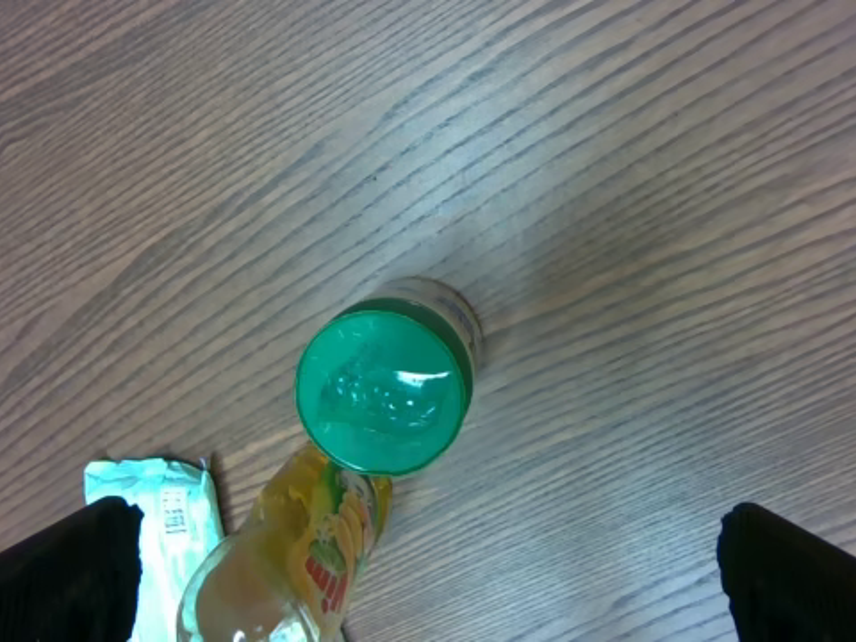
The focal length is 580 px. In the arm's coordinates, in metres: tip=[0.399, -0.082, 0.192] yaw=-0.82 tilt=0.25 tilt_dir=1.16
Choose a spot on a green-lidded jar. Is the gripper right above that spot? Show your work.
Green-lidded jar: pixel (387, 364)
Going straight down, the gripper lands at: (486, 309)
Gap right in the picture ≈ -0.033 m
Gap up in the picture ≈ -0.006 m
Picture right, in the arm's axes = (cos(yaw), sin(yaw)) = (cos(-0.82), sin(-0.82)) = (0.682, -0.731)
Picture up, in the arm's axes = (-sin(yaw), cos(yaw)) = (0.731, 0.682)
Move = gap right × picture right + gap up × picture up = -0.033 × (0.682, -0.731) + (-0.006) × (0.731, 0.682) = (-0.027, 0.020) m
Target = tip + move = (0.399, -0.082) + (-0.027, 0.020) = (0.372, -0.062) m
Length of the move = √((-0.027)² + 0.020²) = 0.034 m
Lined up (within 0.02 m)? 0.034 ≥ 0.02, so no
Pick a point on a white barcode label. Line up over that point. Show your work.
White barcode label: pixel (173, 498)
Going straight down, the gripper lands at: (486, 309)
Gap right in the picture ≈ -0.164 m
Gap up in the picture ≈ -0.104 m
Picture right, in the arm's axes = (cos(yaw), sin(yaw)) = (cos(-0.82), sin(-0.82)) = (0.682, -0.731)
Picture up, in the arm's axes = (-sin(yaw), cos(yaw)) = (0.731, 0.682)
Move = gap right × picture right + gap up × picture up = -0.164 × (0.682, -0.731) + (-0.104) × (0.731, 0.682) = (-0.188, 0.049) m
Target = tip + move = (0.399, -0.082) + (-0.188, 0.049) = (0.211, -0.033) m
Length of the move = √((-0.188)² + 0.049²) = 0.194 m
Lined up to begin with (within 0.02 m)? 0.194 ≥ 0.02, so no
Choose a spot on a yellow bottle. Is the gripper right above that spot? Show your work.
Yellow bottle: pixel (273, 580)
Going straight down, the gripper lands at: (486, 309)
Gap right in the picture ≈ -0.074 m
Gap up in the picture ≈ -0.085 m
Picture right, in the arm's axes = (cos(yaw), sin(yaw)) = (cos(-0.82), sin(-0.82)) = (0.682, -0.731)
Picture up, in the arm's axes = (-sin(yaw), cos(yaw)) = (0.731, 0.682)
Move = gap right × picture right + gap up × picture up = -0.074 × (0.682, -0.731) + (-0.085) × (0.731, 0.682) = (-0.113, -0.004) m
Target = tip + move = (0.399, -0.082) + (-0.113, -0.004) = (0.286, -0.086) m
Length of the move = √((-0.113)² + (-0.004)²) = 0.113 m
Lined up (within 0.02 m)? 0.113 ≥ 0.02, so no
